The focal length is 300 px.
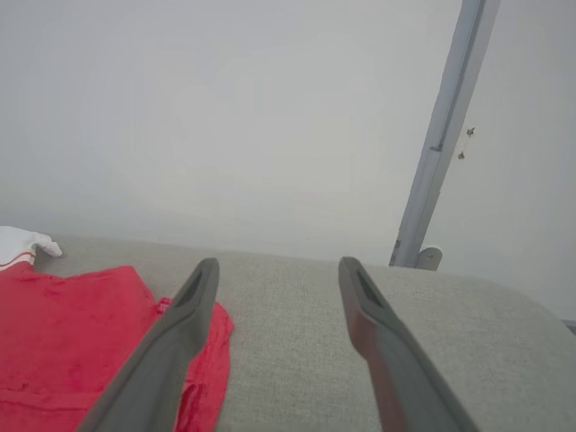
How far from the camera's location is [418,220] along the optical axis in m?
0.571

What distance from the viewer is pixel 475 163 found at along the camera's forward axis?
526 mm

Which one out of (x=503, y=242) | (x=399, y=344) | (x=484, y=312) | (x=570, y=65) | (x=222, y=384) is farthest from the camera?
(x=503, y=242)

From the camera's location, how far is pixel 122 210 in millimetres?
543

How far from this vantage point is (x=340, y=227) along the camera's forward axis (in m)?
0.539

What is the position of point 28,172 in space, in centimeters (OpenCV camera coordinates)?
(-47.8, -8.0, 51.4)

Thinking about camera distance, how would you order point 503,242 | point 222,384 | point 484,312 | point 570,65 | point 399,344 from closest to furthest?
point 399,344 < point 222,384 < point 484,312 < point 570,65 < point 503,242

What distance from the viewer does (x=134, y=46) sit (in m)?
0.400

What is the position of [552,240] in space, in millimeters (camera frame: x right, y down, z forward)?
(514, 47, 590)

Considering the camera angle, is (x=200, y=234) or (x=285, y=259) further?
(x=200, y=234)

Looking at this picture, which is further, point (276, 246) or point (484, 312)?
point (276, 246)

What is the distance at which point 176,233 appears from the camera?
0.563m

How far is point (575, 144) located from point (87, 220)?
34.54 inches

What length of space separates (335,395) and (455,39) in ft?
1.498

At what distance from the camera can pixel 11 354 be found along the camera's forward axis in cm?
22.5

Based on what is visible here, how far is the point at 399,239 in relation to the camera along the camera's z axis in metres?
0.574

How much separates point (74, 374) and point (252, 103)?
38.1 cm

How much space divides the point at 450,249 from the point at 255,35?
53.0 cm

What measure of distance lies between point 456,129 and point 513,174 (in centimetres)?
14.9

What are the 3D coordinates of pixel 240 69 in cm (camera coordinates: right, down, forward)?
(-6.7, -20.5, 41.3)

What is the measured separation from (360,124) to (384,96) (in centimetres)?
4.8

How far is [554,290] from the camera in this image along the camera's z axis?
64.9 cm
